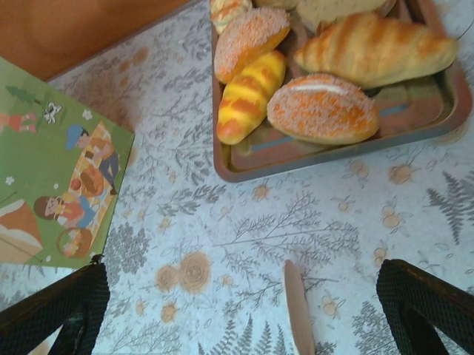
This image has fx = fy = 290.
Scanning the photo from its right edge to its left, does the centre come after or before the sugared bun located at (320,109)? After.
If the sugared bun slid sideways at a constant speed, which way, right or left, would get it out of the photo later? Left.
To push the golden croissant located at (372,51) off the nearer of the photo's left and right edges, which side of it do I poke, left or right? Left.
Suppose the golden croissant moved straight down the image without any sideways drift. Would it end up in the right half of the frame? Yes.
